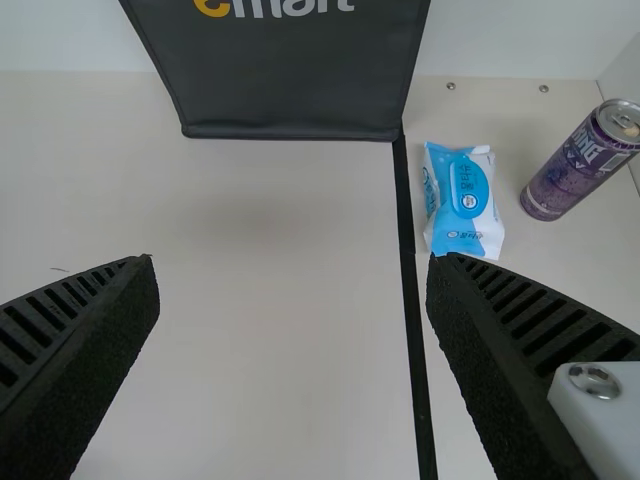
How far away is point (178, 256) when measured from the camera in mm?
465

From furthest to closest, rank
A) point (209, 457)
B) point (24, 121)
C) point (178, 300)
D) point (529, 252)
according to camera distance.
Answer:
1. point (24, 121)
2. point (529, 252)
3. point (178, 300)
4. point (209, 457)

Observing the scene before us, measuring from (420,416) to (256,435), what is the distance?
0.17 metres

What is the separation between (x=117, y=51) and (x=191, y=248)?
325mm

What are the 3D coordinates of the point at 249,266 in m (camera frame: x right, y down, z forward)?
(-0.084, 0.032, 0.462)

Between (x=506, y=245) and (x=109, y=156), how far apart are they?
52.7 centimetres

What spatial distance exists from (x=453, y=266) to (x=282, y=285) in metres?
0.36

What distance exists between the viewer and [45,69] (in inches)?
23.04

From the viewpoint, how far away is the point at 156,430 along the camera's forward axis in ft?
1.27

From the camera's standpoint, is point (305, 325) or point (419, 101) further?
point (419, 101)

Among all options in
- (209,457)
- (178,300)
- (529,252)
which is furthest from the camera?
(529,252)

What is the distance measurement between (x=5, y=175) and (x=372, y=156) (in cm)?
48.3

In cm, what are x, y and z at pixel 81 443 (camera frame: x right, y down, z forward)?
(-4.6, 3.9, 7.5)

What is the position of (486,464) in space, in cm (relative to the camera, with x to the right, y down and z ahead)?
(16.3, 22.1, 38.2)

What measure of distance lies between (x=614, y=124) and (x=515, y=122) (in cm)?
21.0

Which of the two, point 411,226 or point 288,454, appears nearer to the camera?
point 288,454

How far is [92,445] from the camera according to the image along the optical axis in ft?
1.25

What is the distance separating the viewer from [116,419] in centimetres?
39.0

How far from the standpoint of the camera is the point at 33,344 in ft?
0.24

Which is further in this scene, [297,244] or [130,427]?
[297,244]

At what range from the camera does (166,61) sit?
43.0 centimetres

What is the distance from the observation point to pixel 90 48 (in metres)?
0.56

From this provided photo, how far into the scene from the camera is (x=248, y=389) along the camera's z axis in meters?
0.41
